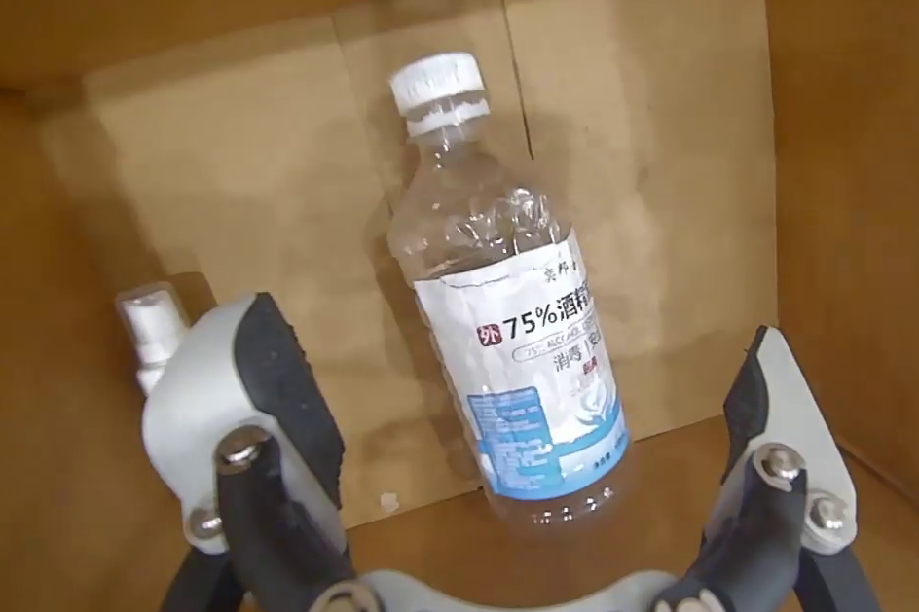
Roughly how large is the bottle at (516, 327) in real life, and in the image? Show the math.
True size ≈ 17.8 cm
Opposite edges: (412, 64), (589, 512)
Size in pixels = √((589 − 412)² + (512 − 64)²) = 482 px
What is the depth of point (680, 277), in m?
0.228
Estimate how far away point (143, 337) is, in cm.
15.6
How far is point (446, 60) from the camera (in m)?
0.151
